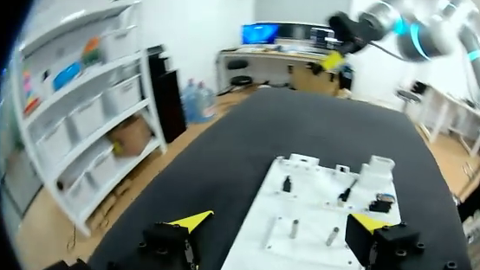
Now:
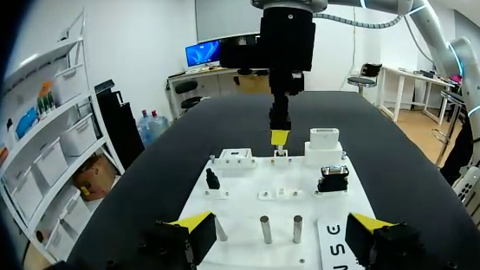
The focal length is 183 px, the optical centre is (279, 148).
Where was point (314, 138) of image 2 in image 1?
[373, 164]
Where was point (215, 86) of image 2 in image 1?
[265, 67]
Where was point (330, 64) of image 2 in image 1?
[381, 71]
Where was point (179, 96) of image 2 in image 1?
[228, 72]
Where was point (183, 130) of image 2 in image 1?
[242, 119]
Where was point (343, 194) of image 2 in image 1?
[384, 215]
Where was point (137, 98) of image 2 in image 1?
[185, 66]
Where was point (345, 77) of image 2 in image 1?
[393, 87]
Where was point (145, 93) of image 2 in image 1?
[194, 62]
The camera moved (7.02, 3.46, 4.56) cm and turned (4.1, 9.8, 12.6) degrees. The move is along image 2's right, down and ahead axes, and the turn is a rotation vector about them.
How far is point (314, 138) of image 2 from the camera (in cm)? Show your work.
In image 1: (373, 164)
Lens distortion: too large to triangulate
Depth ≈ 27.5 cm
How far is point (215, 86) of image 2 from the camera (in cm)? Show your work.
In image 1: (265, 67)
Lens distortion: too large to triangulate
Depth ≈ 274.7 cm
